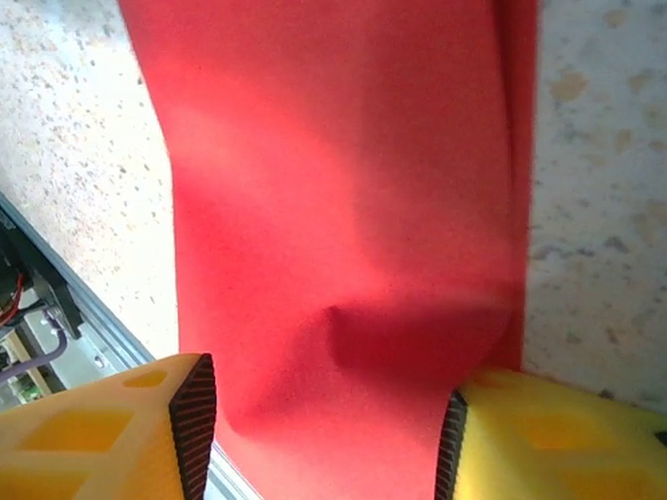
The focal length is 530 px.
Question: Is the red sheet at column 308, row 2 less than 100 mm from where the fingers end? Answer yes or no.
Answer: yes

